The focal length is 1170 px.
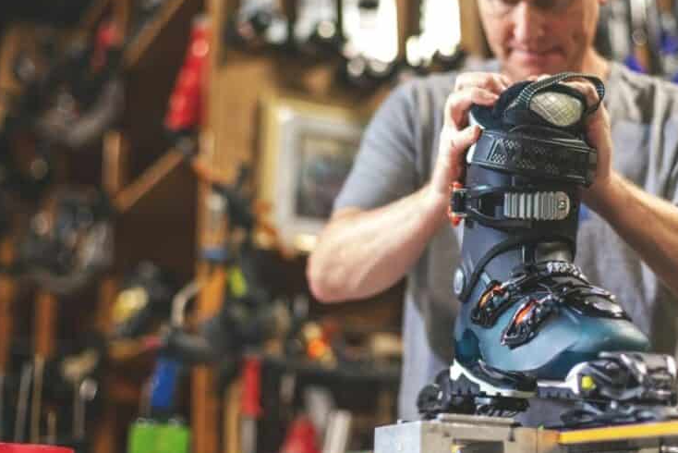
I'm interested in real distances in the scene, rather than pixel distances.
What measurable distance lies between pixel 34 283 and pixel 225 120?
148cm

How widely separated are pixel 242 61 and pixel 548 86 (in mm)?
2007

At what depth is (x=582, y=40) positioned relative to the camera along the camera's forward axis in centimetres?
131

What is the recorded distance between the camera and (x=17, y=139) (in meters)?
4.70

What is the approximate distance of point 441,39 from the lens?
9.77 feet

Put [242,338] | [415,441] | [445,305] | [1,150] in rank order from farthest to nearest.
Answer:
[1,150] → [242,338] → [445,305] → [415,441]

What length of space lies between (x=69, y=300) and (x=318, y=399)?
2064 mm

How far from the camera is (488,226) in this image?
978 millimetres

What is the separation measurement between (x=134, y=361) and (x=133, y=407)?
354mm

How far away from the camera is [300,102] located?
286 cm

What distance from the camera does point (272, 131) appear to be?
9.16 ft

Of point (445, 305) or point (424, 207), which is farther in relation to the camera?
point (445, 305)

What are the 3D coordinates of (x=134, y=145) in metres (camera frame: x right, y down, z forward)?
(-0.69, -0.27, 4.00)

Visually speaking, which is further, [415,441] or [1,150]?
[1,150]

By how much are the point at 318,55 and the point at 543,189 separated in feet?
6.44

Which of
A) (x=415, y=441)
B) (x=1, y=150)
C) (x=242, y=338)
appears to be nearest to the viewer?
(x=415, y=441)

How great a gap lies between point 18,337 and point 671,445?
446 centimetres

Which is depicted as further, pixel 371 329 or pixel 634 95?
pixel 371 329

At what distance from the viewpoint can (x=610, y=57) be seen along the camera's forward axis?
261 centimetres

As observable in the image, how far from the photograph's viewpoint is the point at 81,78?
12.5 ft

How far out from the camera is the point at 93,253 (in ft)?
12.2

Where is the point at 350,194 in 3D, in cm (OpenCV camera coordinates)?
(1, -4, 146)

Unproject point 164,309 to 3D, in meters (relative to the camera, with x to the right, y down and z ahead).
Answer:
(-0.49, 0.23, 3.32)
